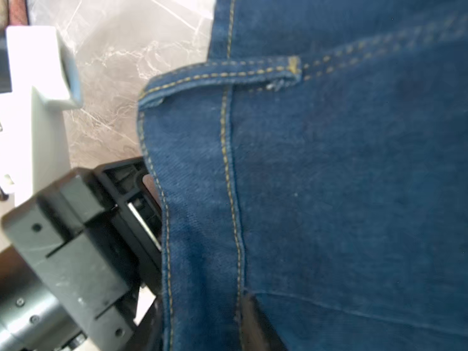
If the camera turned away from the denim near (349,95) by mistake, from which edge of the view would the denim near (349,95) leave, left or right?

right

Would turning the camera to the right make the denim near (349,95) drift toward the edge of the frame?

no

